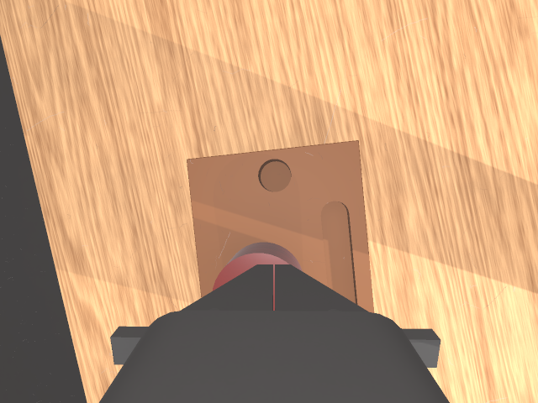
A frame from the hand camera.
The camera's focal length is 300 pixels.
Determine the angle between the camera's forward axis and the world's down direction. About 4°.
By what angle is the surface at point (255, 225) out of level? About 0°.
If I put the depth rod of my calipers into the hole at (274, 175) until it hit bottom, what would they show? About 1.5 centimetres.
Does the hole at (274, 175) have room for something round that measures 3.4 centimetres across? No.
